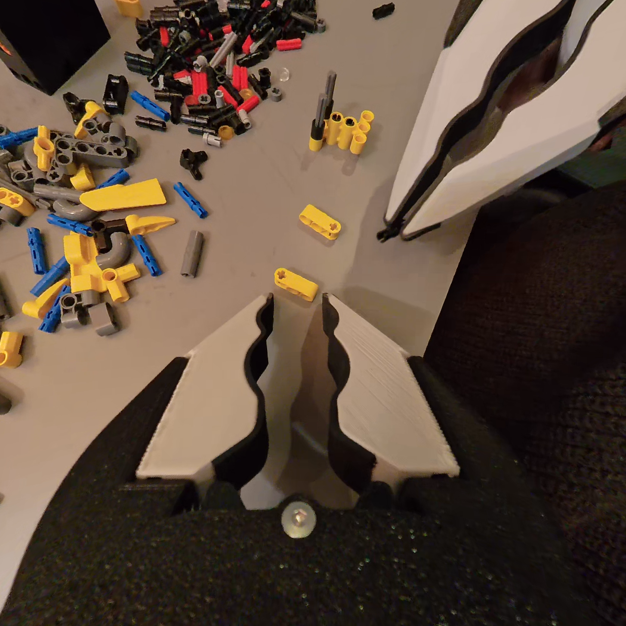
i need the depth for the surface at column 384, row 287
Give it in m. 0.167 meters
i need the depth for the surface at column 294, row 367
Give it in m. 0.149 meters
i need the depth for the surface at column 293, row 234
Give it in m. 0.169 meters
